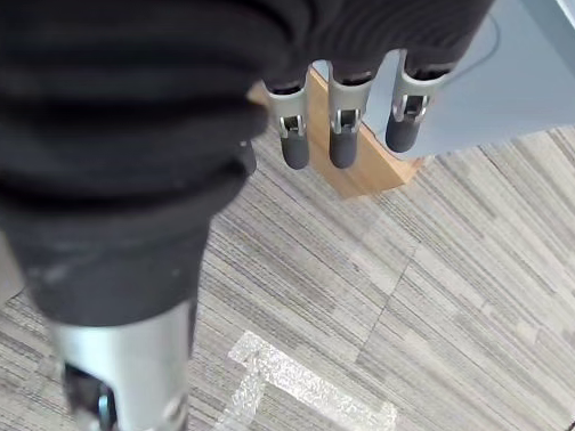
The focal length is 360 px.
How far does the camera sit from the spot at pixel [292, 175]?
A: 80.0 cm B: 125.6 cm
A: 80.0 cm

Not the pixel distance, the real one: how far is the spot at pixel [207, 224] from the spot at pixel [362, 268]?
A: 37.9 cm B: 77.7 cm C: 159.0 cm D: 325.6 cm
B: 77.7 cm

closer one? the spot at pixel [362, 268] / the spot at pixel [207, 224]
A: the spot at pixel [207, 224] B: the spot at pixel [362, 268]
A: the spot at pixel [207, 224]

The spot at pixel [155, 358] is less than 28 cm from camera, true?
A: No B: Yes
B: Yes

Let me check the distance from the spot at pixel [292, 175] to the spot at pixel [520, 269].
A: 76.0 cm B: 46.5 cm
A: 76.0 cm

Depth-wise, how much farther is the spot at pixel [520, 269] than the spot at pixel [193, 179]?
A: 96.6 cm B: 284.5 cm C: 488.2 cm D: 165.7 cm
A: 96.6 cm

